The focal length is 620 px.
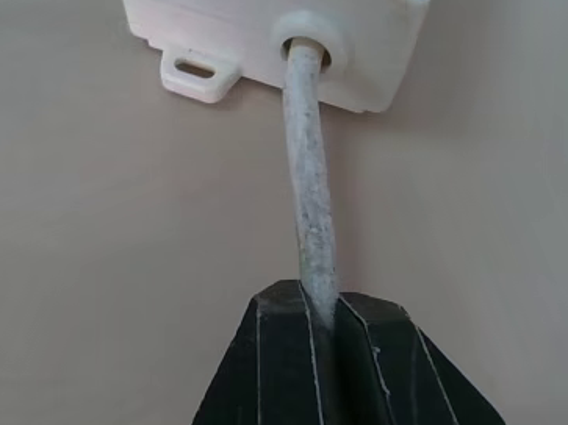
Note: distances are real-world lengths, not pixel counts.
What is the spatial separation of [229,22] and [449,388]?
0.08 metres

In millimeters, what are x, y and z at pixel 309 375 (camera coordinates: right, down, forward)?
(3, 18, 67)

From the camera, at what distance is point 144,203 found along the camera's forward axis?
130mm

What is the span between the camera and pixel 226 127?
0.14 m

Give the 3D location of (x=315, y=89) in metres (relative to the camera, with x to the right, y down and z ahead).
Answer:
(0.006, -0.022, 0.113)

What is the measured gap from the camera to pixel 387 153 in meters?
0.14

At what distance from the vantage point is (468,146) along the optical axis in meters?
0.15

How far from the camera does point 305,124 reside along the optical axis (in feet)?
0.36

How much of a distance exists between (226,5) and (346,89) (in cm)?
2.8

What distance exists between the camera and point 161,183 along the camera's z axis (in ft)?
0.43

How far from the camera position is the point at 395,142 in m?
0.15

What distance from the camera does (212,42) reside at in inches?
4.91

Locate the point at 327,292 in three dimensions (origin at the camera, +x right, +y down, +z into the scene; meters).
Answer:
(0.006, 0.012, 0.089)

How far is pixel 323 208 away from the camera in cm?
9.9
